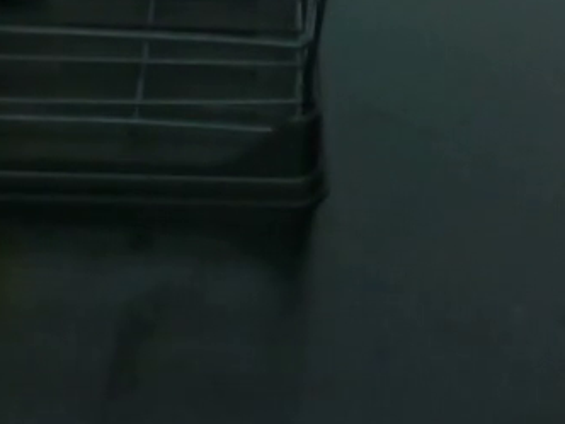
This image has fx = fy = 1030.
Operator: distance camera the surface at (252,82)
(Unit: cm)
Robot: 46 cm or so.
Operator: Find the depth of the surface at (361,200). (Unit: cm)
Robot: Looks like 42 cm.
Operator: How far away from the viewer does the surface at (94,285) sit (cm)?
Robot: That's 38 cm.
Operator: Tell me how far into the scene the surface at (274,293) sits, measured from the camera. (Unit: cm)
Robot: I'd estimate 38 cm.
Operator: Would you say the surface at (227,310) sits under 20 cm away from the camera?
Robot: No
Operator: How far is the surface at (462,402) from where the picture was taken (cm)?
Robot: Close to 35 cm.
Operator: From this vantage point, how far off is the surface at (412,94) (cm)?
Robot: 47 cm or so.
